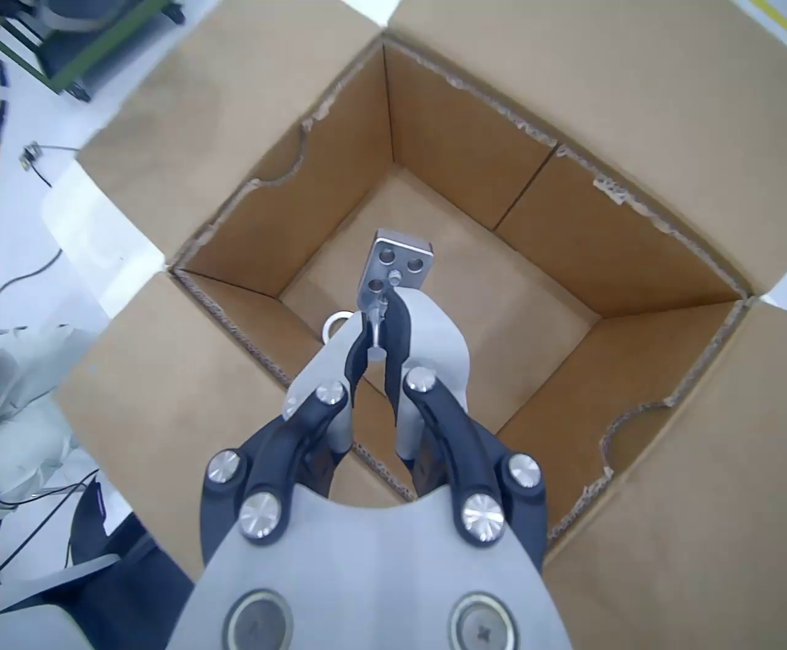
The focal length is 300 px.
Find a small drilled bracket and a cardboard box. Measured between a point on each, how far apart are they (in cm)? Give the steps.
Small drilled bracket: pixel (408, 256), depth ≈ 12.5 cm
Cardboard box: pixel (588, 165), depth ≈ 17.4 cm
Offset across the image ≈ 13.7 cm
Depth offset = 17.4 - 12.5 = 4.9 cm
Total distance = sqrt(offset across the image^2 + depth offset^2) = sqrt(13.7^2 + 4.9^2) = 14.5 cm
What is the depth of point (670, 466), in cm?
14.6
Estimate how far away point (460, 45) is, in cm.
18.2
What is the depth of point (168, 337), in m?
0.191
